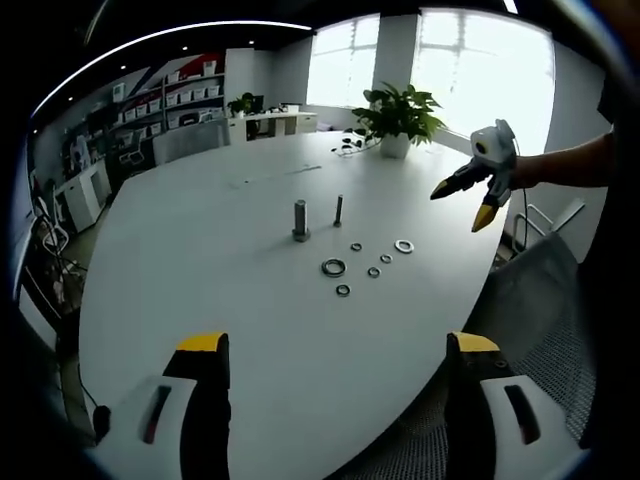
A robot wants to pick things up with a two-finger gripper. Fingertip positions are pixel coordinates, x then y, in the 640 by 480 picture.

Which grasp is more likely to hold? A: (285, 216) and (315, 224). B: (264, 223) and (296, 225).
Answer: A

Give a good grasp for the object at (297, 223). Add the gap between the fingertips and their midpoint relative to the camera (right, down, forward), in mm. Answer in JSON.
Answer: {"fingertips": [[284, 219], [315, 220]], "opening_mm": 51, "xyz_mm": [-50, -40, 333]}

